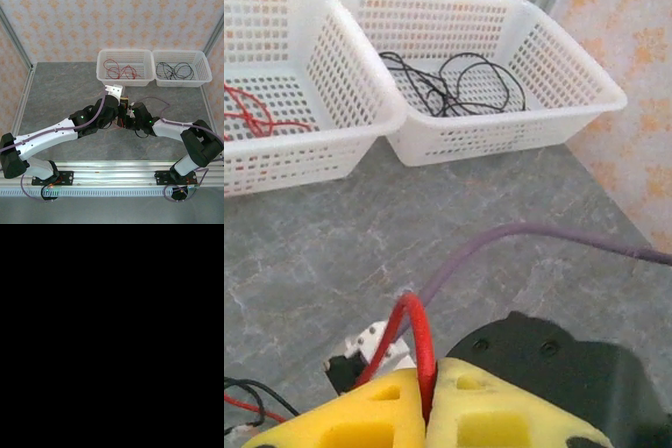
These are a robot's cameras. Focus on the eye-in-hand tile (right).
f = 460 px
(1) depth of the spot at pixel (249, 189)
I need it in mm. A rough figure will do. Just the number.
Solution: 428
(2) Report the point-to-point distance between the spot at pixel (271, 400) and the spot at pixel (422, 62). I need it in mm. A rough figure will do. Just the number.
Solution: 523
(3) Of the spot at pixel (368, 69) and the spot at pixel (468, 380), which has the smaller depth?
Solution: spot at pixel (468, 380)
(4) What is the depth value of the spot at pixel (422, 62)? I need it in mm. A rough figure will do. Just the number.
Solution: 690
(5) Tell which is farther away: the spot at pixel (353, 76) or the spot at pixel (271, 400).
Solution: spot at pixel (353, 76)
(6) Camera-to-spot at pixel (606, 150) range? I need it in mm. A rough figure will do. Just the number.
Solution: 716
